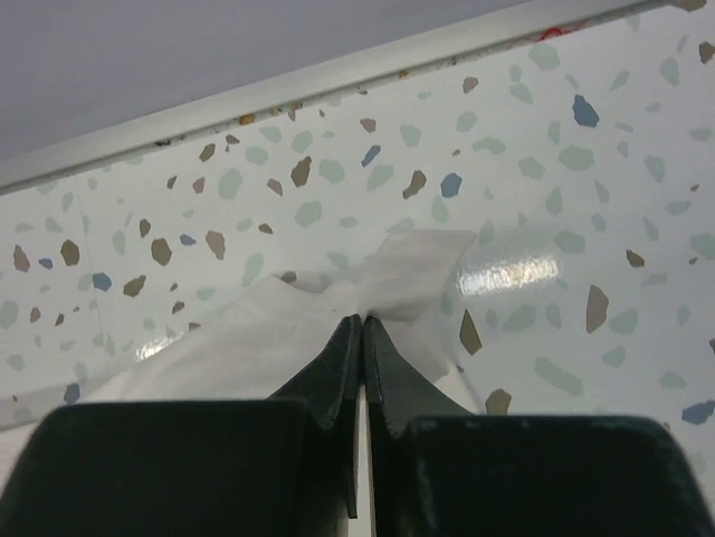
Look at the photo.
Q1. Depth to the spot at (394, 371), please.
Options: 4 in | 7 in
A1. 4 in

Q2. What's the spatial distance between the spot at (160, 208) and the spot at (652, 293)?
Options: 12 in | 22 in | 70 in | 40 in
A2. 12 in

Q3. Tell me the distance between the camera and the spot at (698, 245).
Options: 10 in | 31 in | 21 in | 14 in
A3. 10 in

